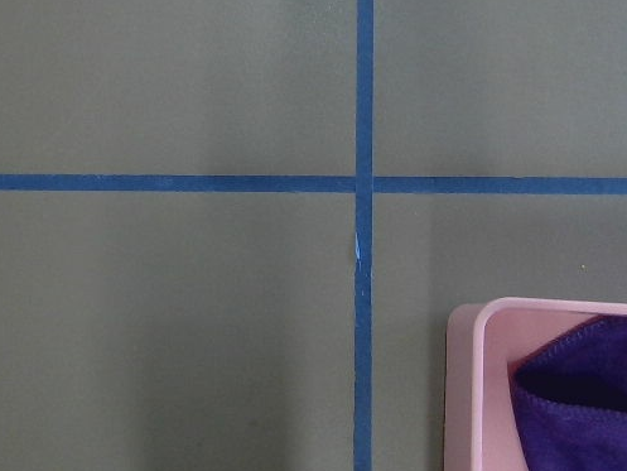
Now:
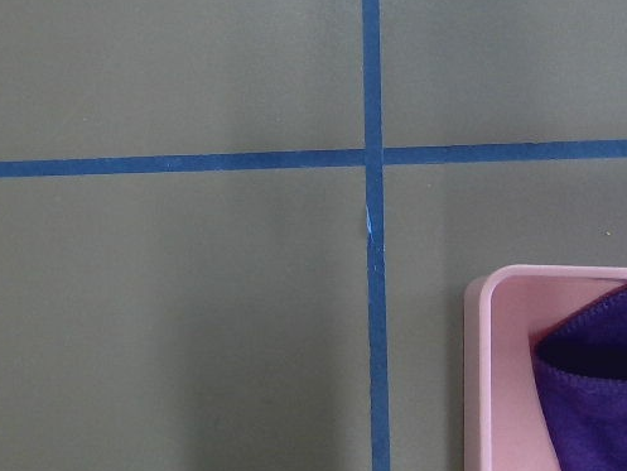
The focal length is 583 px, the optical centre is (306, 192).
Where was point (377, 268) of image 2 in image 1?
[364, 293]
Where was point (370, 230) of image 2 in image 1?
[358, 256]
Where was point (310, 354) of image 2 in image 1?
[296, 377]
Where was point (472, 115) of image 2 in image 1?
[459, 148]
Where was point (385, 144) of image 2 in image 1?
[375, 173]
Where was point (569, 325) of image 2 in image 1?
[546, 353]
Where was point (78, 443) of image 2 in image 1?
[55, 464]
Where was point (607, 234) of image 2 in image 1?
[582, 266]
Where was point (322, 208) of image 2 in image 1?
[311, 233]
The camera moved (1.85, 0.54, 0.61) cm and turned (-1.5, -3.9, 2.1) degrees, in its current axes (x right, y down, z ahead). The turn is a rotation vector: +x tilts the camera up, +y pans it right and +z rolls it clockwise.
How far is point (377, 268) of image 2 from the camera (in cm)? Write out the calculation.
In image 1: (364, 293)
Lens distortion: small
Corrected for the turn = (364, 293) rotated by (1.5, 3.9, -2.1) degrees = (407, 275)
Parallax in x = 407 - 377 = 30 px
Pixels from centre = 407 - 306 = 101 px
Depth = (focal length * move right - pixels from centre * move ahead) / parallax = (583 * 1.85 - 101 * 0.61) / 30 = (1078.55 - 61.61) / 30 = 1016.94 / 30 = 33.9 cm
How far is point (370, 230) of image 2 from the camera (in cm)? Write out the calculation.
In image 1: (358, 256)
Lens distortion: small
Corrected for the turn = (358, 256) rotated by (1.5, 3.9, -2.1) degrees = (400, 238)
Parallax in x = 400 - 370 = 30 px
Pixels from centre = 400 - 306 = 94 px
Depth = (focal length * move right - pixels from centre * move ahead) / parallax = (583 * 1.85 - 94 * 0.61) / 30 = (1078.55 - 57.34) / 30 = 1021.21 / 30 = 34.0 cm
